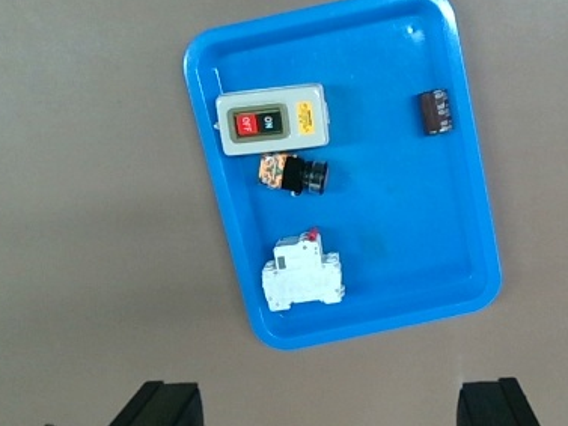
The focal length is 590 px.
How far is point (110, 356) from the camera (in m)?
0.639
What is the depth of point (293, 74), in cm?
58.6
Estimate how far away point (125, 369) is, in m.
0.643
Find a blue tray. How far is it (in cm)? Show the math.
Location: (461, 214)
Edges: (312, 8), (379, 332)
Size in pixels = √((379 - 312)² + (332 - 8)²) = 331 px
True size ≈ 33.2 cm
Distance from the camera = focal length × true size / size in pixels = 590 × 33.2 / 331 = 59.2 cm
